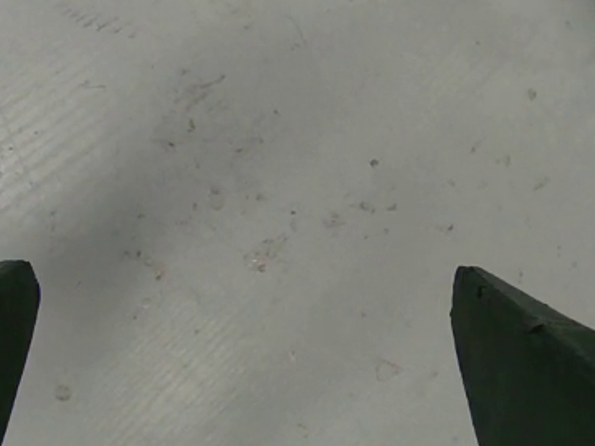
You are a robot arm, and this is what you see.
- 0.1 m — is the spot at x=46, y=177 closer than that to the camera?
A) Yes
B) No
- B) No
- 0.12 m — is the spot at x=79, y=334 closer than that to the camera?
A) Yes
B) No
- B) No
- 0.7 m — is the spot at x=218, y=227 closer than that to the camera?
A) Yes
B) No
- A) Yes
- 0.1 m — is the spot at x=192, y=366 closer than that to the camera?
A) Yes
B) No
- B) No
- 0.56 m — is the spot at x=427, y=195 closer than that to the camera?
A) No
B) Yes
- B) Yes
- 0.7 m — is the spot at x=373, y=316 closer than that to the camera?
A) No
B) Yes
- B) Yes
